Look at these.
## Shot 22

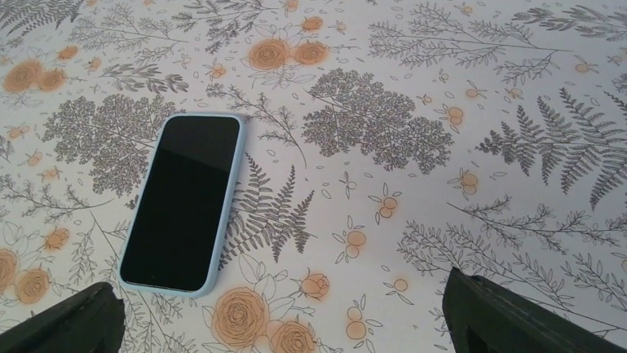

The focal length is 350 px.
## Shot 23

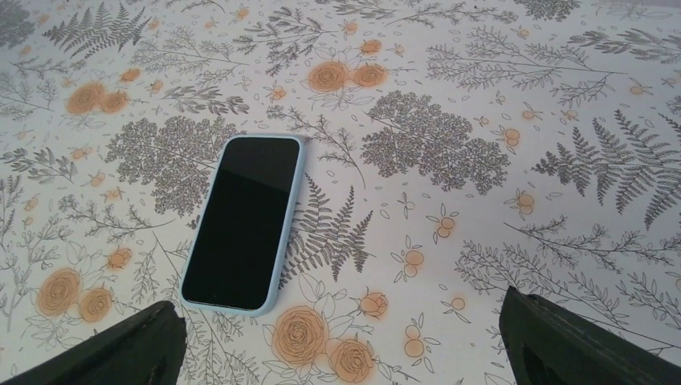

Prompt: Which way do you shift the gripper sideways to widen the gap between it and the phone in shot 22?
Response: Right

